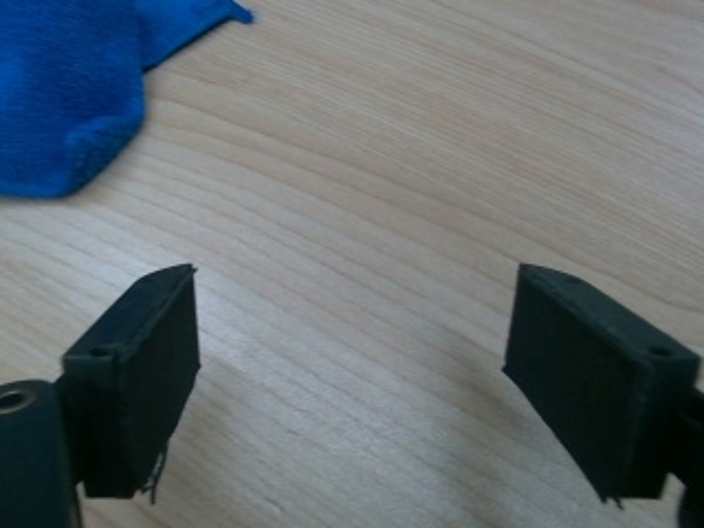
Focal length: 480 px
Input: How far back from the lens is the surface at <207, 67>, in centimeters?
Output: 16.8
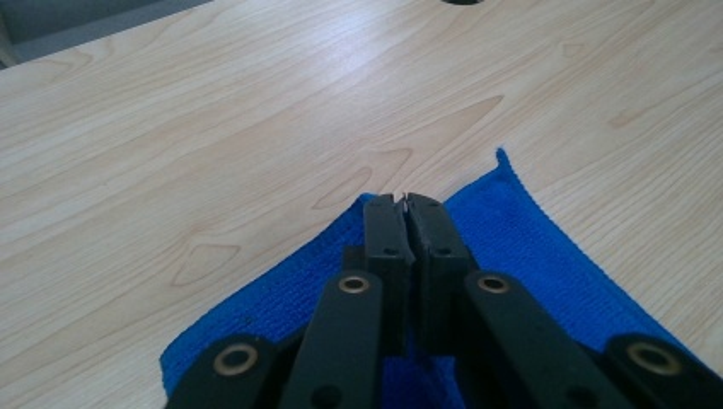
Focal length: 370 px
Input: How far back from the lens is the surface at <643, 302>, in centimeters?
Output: 15.7
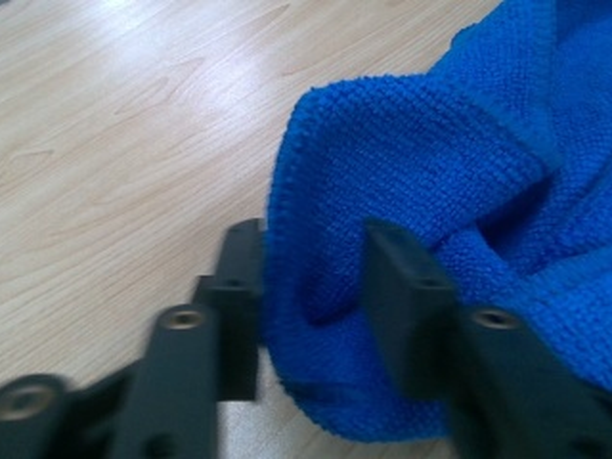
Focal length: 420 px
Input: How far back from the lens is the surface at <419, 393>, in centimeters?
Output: 7.7
